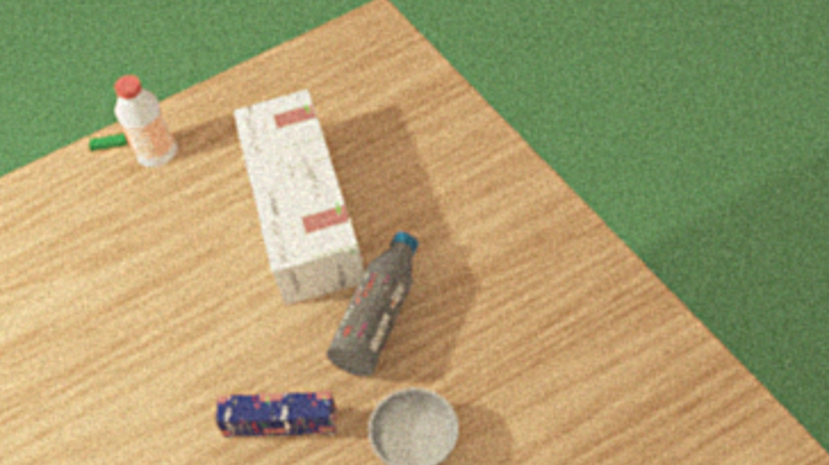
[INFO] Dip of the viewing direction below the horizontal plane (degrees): 52
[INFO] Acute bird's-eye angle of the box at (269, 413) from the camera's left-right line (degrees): 1
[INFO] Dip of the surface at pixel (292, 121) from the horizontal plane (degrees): 0
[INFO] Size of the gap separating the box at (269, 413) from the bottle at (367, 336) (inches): 1.6
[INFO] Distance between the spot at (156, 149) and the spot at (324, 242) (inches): 12.2
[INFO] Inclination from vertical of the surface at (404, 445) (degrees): 90
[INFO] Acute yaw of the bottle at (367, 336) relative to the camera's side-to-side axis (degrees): 69
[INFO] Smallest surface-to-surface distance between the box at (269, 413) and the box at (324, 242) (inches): 5.1
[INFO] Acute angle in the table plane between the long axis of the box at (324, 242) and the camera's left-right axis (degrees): 74
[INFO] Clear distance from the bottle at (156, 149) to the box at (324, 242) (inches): 3.8
